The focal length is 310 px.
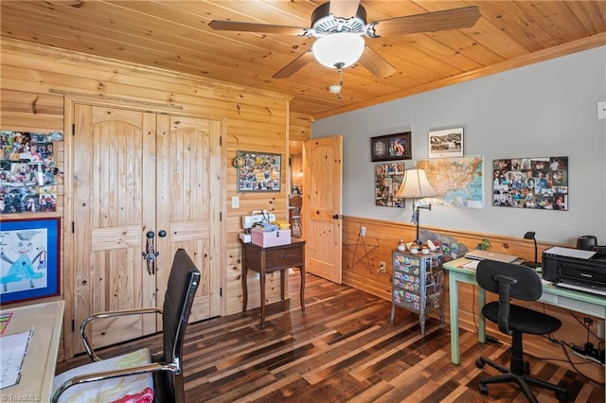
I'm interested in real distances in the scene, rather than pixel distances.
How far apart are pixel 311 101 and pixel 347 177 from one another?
3.68 ft

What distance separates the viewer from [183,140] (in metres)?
3.04

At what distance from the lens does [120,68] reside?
107 inches

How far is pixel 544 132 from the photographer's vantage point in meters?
2.54

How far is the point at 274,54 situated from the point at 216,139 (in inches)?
43.2

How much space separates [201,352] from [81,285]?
44.5 inches

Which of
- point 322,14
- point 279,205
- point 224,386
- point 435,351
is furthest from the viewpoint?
point 279,205

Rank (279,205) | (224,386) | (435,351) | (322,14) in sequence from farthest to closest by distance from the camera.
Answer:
1. (279,205)
2. (435,351)
3. (224,386)
4. (322,14)

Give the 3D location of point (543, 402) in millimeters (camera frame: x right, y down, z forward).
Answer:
(1542, 1292, 2021)

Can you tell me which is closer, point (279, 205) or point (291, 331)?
point (291, 331)

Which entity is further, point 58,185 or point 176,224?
point 176,224

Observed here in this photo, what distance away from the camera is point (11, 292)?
2.34 m

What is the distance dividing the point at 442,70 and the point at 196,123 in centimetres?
241

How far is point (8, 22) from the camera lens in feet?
6.76

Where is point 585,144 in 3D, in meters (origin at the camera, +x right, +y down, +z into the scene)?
(2.11, -0.43, 2.35)

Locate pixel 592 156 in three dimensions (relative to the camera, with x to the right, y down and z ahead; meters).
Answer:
(2.13, -0.33, 2.32)

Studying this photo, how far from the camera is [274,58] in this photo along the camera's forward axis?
8.65ft

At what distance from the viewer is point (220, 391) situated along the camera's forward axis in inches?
84.2

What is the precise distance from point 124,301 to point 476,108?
3.68m

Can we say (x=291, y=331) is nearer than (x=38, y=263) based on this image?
No

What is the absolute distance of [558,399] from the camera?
2043mm

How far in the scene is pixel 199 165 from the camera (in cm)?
314

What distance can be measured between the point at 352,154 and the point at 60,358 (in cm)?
367
